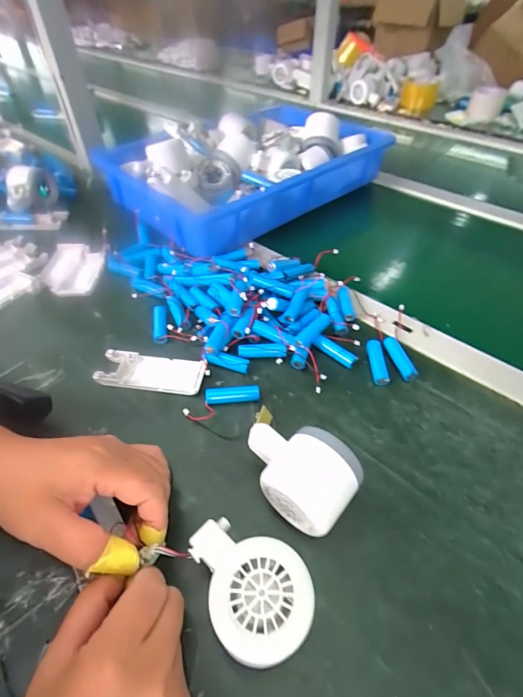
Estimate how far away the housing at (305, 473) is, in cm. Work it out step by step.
Endpoints: (259, 480), (362, 480)
Physical size ≈ 7.8 cm
Size in pixels = 362 − 259 = 103 px
Focal length ≈ 360 px
Depth = focal length × physical size / size in pixels = 360 × 7.8 / 103 = 27.3 cm
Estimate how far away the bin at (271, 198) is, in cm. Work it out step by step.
Endpoints: (118, 204), (395, 141)
Physical size ≈ 47.1 cm
Size in pixels = √((395 − 118)² + (204 − 141)²) = 284 px
Depth = focal length × physical size / size in pixels = 360 × 47.1 / 284 = 59.7 cm
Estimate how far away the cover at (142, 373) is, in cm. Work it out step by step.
Endpoints: (93, 373), (201, 386)
Physical size ≈ 10.9 cm
Size in pixels = √((201 − 93)² + (386 − 373)²) = 109 px
Depth = focal length × physical size / size in pixels = 360 × 10.9 / 109 = 36.0 cm
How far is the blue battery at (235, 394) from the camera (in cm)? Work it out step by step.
Endpoints: (204, 397), (260, 393)
Physical size ≈ 5.3 cm
Size in pixels = √((260 − 204)² + (397 − 393)²) = 56 px
Depth = focal length × physical size / size in pixels = 360 × 5.3 / 56 = 34.1 cm
